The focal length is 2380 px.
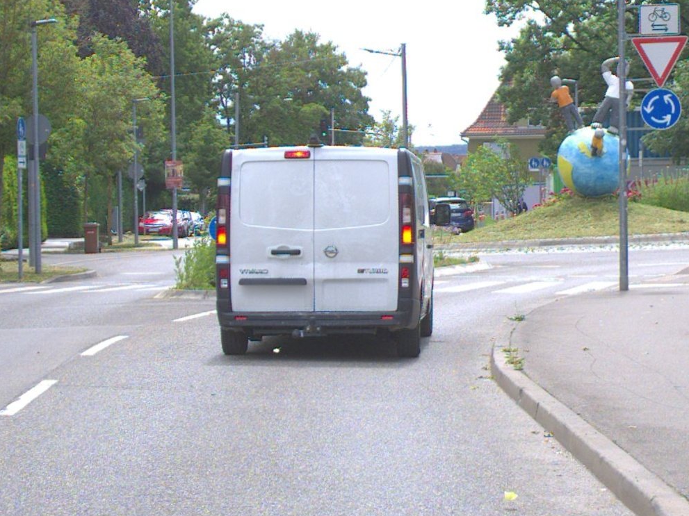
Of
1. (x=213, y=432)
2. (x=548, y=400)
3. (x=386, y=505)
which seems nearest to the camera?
(x=386, y=505)

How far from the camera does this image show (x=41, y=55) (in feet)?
163

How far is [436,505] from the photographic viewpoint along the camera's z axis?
11620mm

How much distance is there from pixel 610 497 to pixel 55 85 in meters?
38.4

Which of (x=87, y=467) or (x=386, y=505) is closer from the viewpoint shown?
(x=386, y=505)

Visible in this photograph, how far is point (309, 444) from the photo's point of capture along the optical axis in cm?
1463

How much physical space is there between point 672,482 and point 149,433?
4.37m

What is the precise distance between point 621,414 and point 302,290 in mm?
6204

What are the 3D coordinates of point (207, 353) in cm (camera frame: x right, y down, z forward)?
(-129, 90, 2250)

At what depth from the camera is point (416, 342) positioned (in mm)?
21446

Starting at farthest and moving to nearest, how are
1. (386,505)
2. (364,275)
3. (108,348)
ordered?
(108,348) > (364,275) > (386,505)

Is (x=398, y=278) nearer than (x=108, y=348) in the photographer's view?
Yes

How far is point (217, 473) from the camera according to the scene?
1289cm

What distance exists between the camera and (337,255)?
2091 centimetres

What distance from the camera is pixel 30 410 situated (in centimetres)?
1652

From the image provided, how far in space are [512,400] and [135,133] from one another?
58355 millimetres

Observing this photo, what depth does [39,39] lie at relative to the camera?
49.8 m

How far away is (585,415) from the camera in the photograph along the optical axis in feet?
49.7

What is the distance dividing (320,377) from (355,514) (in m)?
8.56

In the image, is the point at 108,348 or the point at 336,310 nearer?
the point at 336,310

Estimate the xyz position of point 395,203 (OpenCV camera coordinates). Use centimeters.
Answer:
(44, -48, 2095)

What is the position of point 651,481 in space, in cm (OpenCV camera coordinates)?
(151, 109, 1168)

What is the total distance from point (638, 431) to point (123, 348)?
9.85 metres
